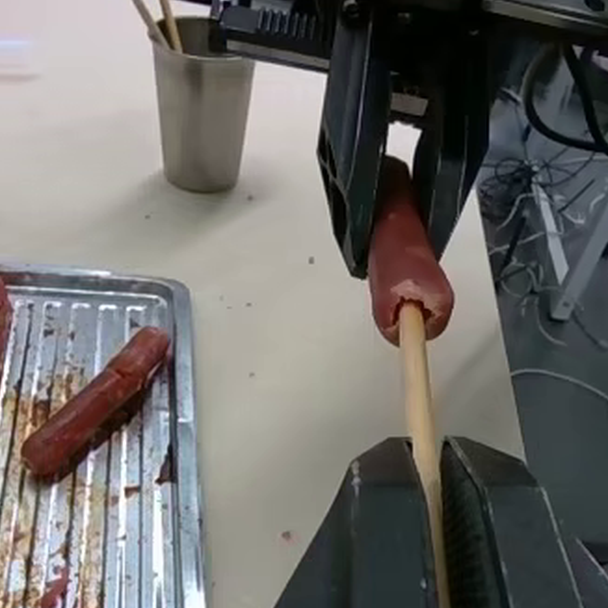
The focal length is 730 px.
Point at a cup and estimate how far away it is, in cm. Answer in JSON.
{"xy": [203, 88], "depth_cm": 40.8}
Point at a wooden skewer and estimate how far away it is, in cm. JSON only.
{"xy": [419, 398], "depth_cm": 11.2}
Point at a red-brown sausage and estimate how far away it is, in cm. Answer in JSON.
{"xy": [71, 426], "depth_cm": 28.1}
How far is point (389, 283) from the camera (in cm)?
14.2
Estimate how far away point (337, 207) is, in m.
0.18
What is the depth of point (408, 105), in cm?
19.7
